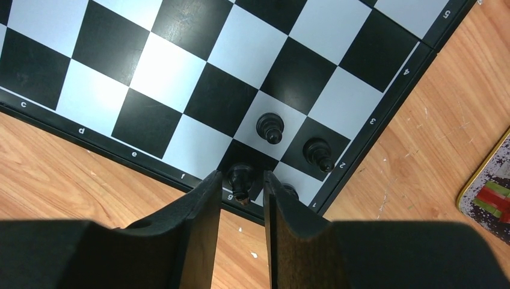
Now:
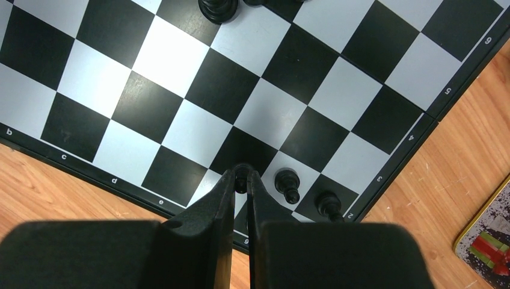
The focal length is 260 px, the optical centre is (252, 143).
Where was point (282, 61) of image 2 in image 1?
out of view
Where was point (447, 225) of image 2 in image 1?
[449, 178]
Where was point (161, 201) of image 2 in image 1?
[134, 153]
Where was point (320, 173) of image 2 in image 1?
[307, 116]
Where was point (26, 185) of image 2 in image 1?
out of view
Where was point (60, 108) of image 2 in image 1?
[13, 47]
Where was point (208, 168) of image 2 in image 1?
[182, 113]
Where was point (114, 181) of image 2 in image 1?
[81, 131]
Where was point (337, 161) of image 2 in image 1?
[325, 102]
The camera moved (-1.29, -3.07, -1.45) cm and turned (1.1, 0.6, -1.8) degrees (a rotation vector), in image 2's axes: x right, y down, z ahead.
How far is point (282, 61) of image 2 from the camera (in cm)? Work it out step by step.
Same point in image 1: out of view, so can't triangulate
Estimated depth ≈ 14.2 cm
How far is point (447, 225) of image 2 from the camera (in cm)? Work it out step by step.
Same point in image 1: (449, 178)
Lens distortion: small
Corrected for the turn = (449, 178) rotated by (-1.1, -0.6, 1.8) degrees = (444, 189)
Parallax in y = 189 - 225 = -36 px
Pixels from centre = 189 - 143 = 46 px
Depth = (focal length * move down - pixels from centre * move ahead) / parallax = (260 * (-3.07) - 46 * (-1.45)) / (-36) = (-798.2 - (-66.7)) / (-36) = -731.5 / (-36) = 20.3 cm
